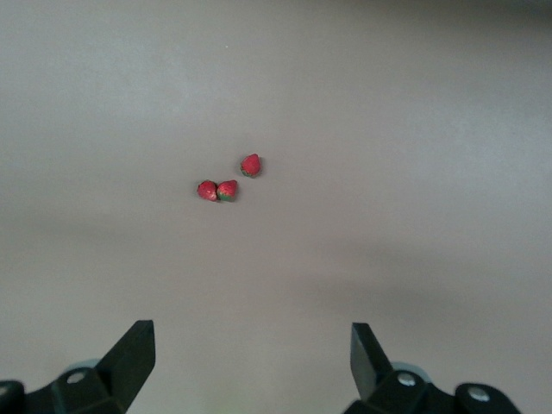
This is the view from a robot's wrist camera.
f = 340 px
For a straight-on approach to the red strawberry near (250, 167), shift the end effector 31 mm left and 81 mm up.
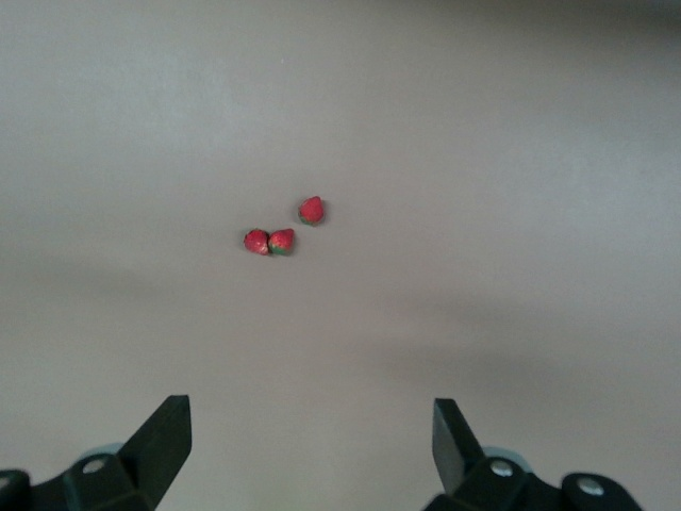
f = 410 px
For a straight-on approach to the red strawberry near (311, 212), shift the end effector 27 mm left and 74 mm up.
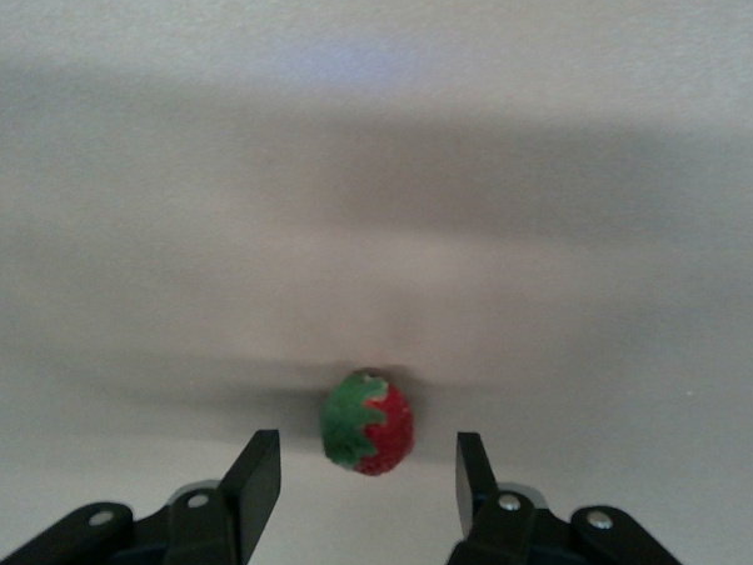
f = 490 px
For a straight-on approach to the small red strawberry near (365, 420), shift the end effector 1 mm left and 17 mm up.
